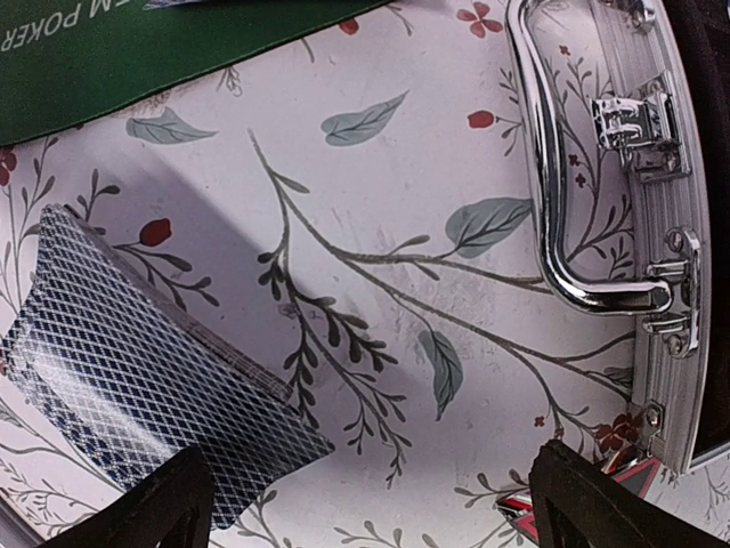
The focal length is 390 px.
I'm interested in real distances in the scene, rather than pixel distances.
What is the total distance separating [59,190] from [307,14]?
0.323 feet

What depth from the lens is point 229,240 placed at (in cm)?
10.3

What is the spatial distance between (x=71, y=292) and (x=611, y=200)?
16.5cm

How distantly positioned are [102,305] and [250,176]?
55mm

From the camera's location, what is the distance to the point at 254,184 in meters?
0.102

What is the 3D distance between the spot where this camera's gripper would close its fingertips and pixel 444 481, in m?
0.030

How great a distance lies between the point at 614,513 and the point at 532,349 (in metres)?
0.057

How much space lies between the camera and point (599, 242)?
106 millimetres

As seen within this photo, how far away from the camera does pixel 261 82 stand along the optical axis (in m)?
0.101

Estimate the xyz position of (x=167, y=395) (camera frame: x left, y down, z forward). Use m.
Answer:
(0.052, 0.032, 0.090)

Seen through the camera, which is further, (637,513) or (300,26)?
(300,26)

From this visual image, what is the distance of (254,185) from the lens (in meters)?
0.102

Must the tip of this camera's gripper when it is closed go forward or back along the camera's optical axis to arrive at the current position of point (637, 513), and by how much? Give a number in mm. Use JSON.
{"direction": "back", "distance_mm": 41}

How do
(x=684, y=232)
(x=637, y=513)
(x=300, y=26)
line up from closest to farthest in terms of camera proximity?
(x=637, y=513), (x=684, y=232), (x=300, y=26)

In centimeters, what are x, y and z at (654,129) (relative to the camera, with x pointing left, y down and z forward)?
(-7.6, -3.7, 7.8)

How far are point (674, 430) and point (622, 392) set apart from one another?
1.08 inches

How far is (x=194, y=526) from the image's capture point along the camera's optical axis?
8.1 centimetres

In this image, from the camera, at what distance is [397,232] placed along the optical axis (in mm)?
104

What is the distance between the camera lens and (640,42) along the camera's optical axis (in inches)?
3.26

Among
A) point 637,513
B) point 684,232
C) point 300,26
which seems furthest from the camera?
point 300,26

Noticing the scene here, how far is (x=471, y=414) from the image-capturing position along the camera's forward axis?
0.107 meters

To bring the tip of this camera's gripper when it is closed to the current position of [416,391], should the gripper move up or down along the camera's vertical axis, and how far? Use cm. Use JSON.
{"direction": "up", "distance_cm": 1.9}

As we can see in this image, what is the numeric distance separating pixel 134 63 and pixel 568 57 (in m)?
0.142

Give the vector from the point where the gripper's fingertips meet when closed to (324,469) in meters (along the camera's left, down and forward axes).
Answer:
(0.014, 0.007, 0.013)

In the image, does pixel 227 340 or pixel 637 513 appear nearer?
pixel 637 513

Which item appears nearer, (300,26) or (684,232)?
(684,232)

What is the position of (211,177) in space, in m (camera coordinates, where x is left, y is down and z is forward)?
(0.044, -0.027, 0.102)
